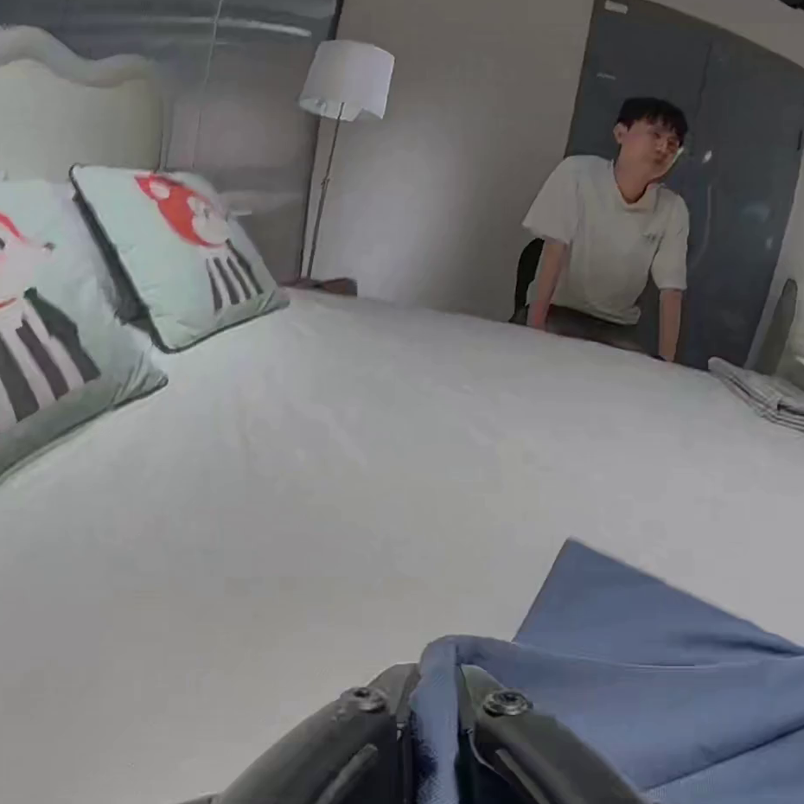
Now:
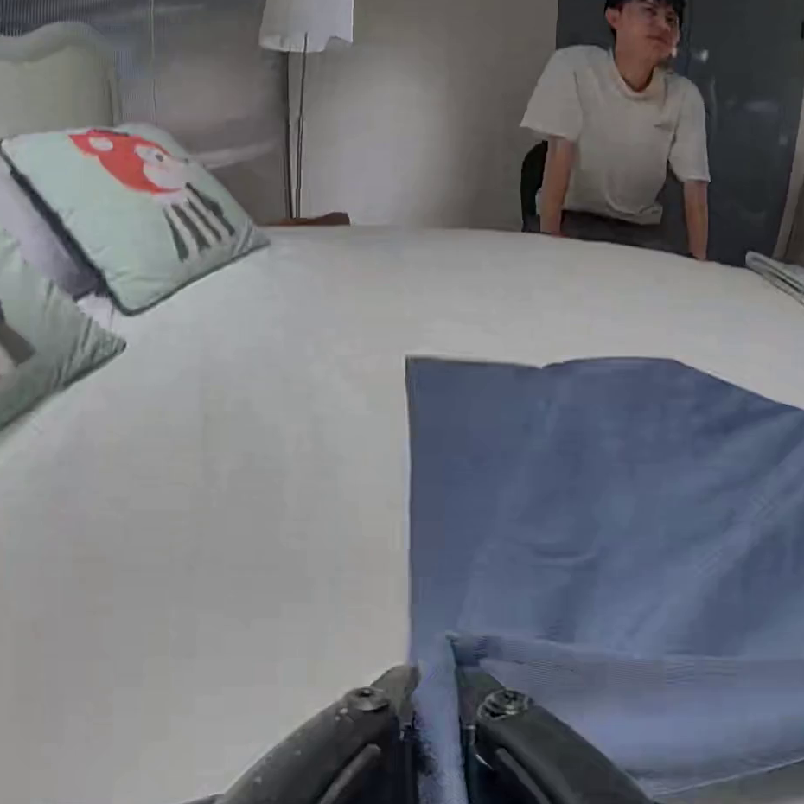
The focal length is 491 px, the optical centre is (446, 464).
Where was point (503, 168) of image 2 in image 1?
[502, 260]
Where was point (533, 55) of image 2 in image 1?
[543, 153]
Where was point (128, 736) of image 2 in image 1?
[190, 664]
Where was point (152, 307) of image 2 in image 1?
[187, 348]
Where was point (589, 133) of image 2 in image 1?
[581, 238]
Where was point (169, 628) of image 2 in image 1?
[223, 597]
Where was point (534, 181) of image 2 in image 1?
[527, 276]
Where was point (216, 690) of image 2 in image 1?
[260, 639]
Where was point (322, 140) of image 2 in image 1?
[340, 204]
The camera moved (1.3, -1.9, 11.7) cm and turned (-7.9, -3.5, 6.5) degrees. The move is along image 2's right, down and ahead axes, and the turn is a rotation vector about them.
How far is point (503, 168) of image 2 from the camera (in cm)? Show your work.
Same point in image 1: (502, 260)
Lens distortion: too large to triangulate
Estimated depth ≈ 217.2 cm
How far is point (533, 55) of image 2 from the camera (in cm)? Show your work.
Same point in image 1: (543, 153)
Lens distortion: too large to triangulate
Estimated depth ≈ 183.3 cm
